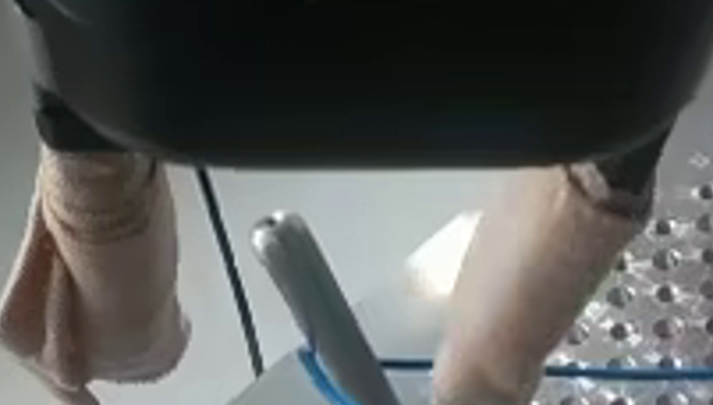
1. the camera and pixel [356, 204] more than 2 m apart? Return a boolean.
False
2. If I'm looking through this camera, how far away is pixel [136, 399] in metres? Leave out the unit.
1.34
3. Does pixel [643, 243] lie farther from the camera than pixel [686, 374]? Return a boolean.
True
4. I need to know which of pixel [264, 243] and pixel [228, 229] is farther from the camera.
pixel [228, 229]
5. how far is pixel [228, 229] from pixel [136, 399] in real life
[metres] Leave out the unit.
0.28
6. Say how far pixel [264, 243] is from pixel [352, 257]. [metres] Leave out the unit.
1.18
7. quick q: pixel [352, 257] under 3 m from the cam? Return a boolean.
True
